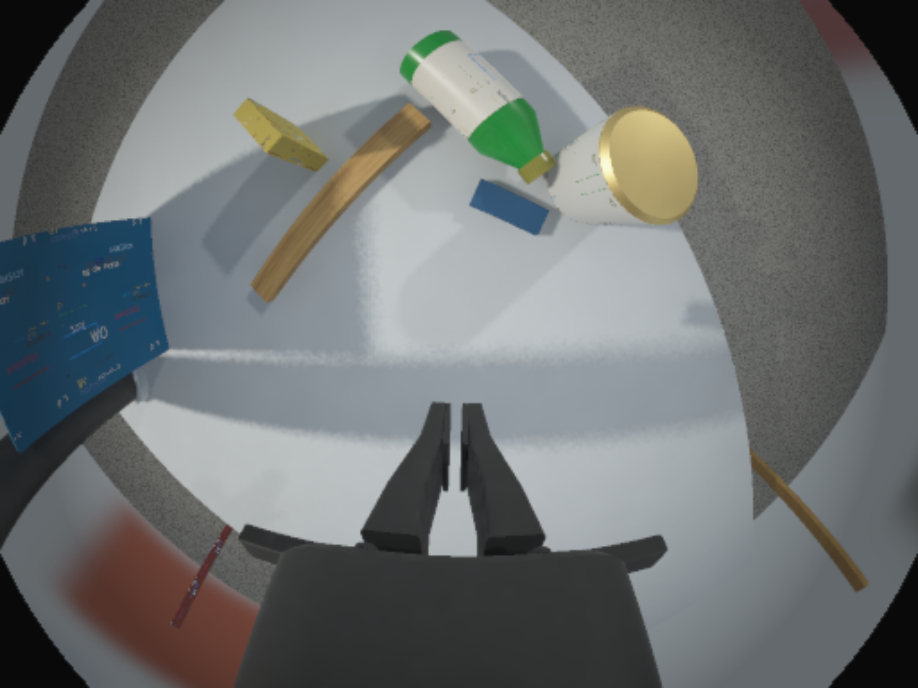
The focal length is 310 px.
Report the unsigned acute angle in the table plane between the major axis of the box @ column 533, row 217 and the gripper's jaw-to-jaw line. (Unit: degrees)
21
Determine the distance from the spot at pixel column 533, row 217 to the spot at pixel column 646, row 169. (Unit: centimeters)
11.0
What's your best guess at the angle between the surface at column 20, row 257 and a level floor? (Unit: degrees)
90
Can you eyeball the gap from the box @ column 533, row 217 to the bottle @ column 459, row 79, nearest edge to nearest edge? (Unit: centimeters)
1.3
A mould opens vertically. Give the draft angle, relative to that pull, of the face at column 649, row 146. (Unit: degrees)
90
